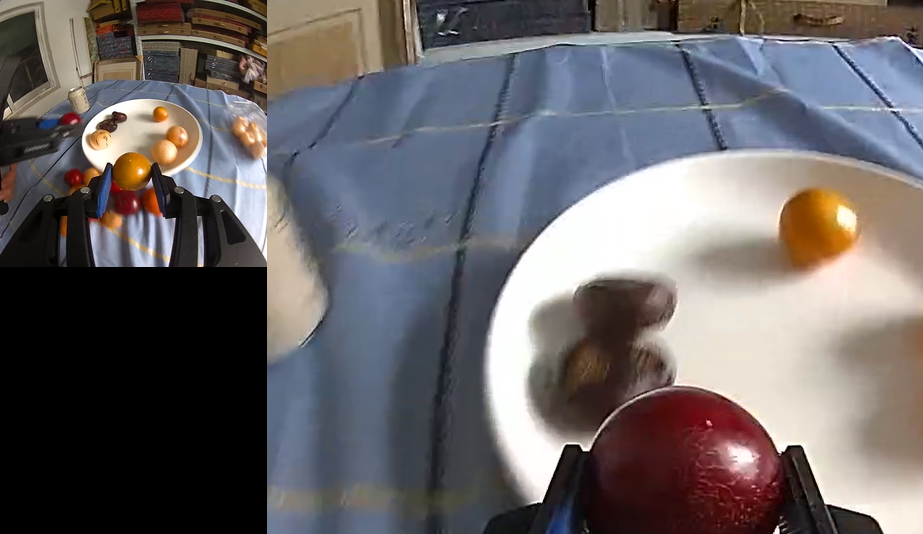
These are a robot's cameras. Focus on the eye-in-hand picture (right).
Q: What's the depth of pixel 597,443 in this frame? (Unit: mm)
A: 108 mm.
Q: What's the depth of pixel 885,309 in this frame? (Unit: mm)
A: 260 mm.
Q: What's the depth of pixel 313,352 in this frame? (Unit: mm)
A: 279 mm.
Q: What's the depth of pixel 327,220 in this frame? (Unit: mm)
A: 359 mm.
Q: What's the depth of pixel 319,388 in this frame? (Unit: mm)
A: 261 mm.
